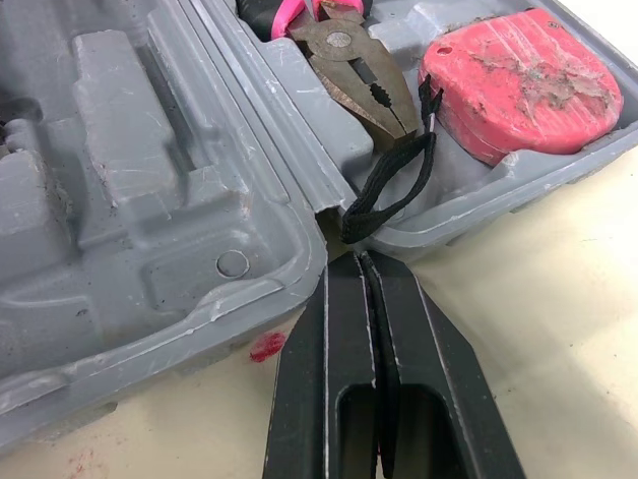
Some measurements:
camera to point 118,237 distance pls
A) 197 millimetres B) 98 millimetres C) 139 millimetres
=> B
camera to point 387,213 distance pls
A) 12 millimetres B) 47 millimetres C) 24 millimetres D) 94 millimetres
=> D
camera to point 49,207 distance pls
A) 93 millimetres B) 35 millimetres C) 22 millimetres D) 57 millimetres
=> A
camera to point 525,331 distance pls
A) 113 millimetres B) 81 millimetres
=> A
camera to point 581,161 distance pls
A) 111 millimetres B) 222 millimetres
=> A
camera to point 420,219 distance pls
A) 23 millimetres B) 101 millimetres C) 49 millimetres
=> B
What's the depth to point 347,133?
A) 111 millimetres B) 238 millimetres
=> A
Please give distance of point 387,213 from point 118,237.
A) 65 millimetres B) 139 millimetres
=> A
